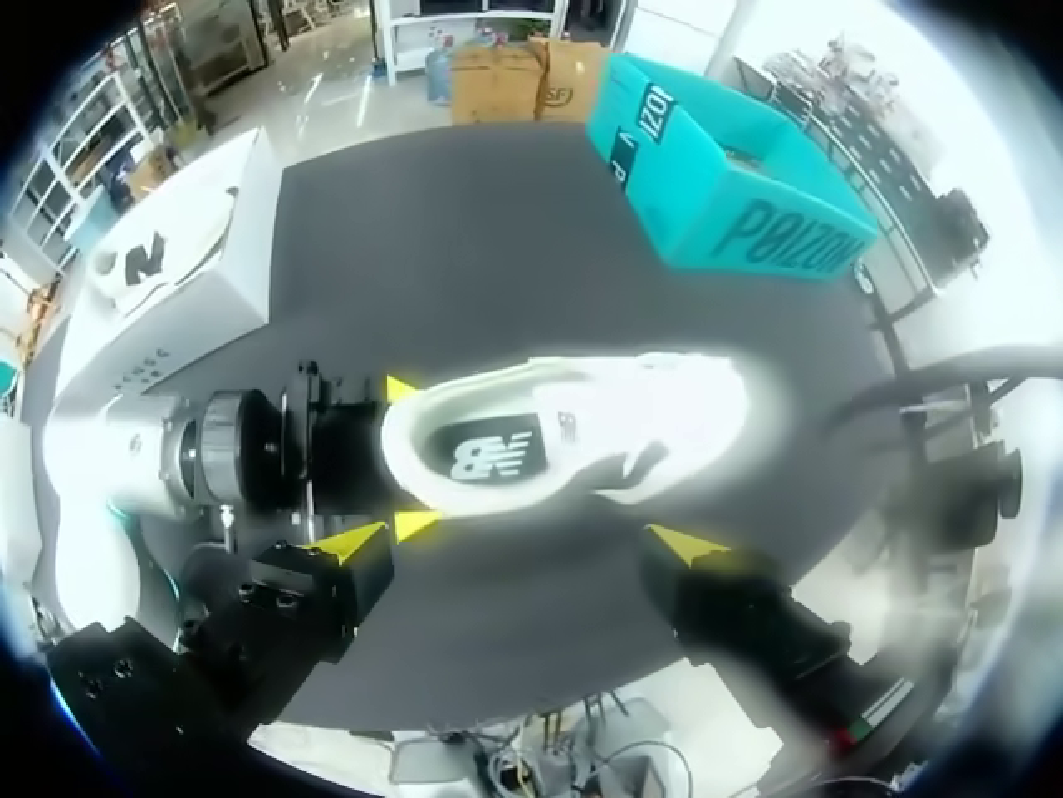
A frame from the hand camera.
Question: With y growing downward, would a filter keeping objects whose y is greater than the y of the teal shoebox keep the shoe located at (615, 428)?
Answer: yes

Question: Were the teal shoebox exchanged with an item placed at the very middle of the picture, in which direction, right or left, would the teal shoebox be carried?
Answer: left

